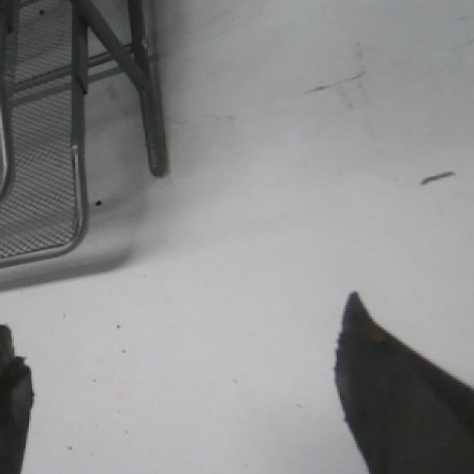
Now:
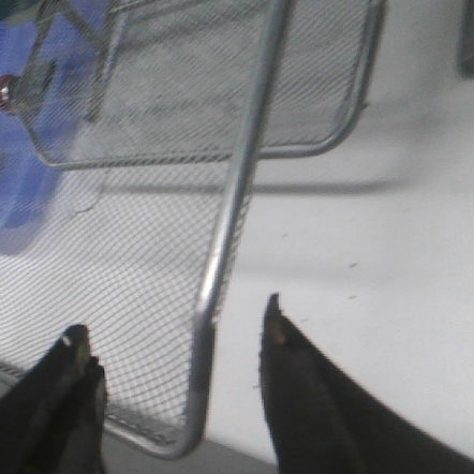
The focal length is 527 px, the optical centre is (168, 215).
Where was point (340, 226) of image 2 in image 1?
[101, 298]
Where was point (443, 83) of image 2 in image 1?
[146, 181]
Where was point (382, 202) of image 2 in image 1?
[125, 273]
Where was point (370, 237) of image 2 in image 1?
[123, 301]
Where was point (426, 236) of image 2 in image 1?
[157, 292]
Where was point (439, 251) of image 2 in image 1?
[166, 301]
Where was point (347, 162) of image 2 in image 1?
[97, 248]
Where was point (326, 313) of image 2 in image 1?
[105, 367]
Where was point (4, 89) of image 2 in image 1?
out of view
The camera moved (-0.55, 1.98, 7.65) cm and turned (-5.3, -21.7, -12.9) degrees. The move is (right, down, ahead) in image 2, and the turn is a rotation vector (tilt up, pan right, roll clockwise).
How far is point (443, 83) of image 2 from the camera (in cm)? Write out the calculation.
Same point in image 1: (146, 181)
Lens distortion: small
Corrected for the turn = (146, 181) rotated by (5.3, 21.7, 12.9) degrees = (367, 147)
Shift in x = 367 - 443 = -76 px
Pixels from centre = 367 - 168 = 199 px
Depth = (focal length × move right - pixels from centre × move ahead) / shift = (527 × (-0.55) - 199 × 7.65) / (-76) = (-289.85 - 1522.35) / (-76) = -1812.2 / (-76) = 23.8 cm
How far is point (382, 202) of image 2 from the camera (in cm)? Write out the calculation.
Same point in image 1: (125, 273)
Lens distortion: small
Corrected for the turn = (125, 273) rotated by (5.3, 21.7, 12.9) degrees = (321, 237)
Shift in x = 321 - 382 = -61 px
Pixels from centre = 321 - 168 = 153 px
Depth = (focal length × move right - pixels from centre × move ahead) / shift = (527 × (-0.55) - 153 × 7.65) / (-61) = (-289.85 - 1170.45) / (-61) = -1460.3 / (-61) = 23.9 cm
